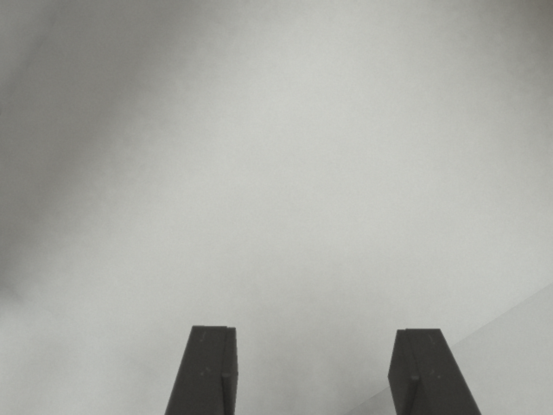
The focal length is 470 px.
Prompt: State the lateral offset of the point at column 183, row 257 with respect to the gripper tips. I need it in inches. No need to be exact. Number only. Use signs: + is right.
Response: -2

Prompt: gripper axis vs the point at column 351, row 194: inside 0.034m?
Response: Yes

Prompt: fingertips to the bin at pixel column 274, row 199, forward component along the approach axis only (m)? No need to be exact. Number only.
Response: 0.08

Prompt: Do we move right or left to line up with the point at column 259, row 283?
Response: left

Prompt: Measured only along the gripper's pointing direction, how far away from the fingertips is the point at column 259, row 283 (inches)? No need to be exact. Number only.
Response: 3

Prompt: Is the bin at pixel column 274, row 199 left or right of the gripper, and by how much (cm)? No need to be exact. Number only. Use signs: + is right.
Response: -1

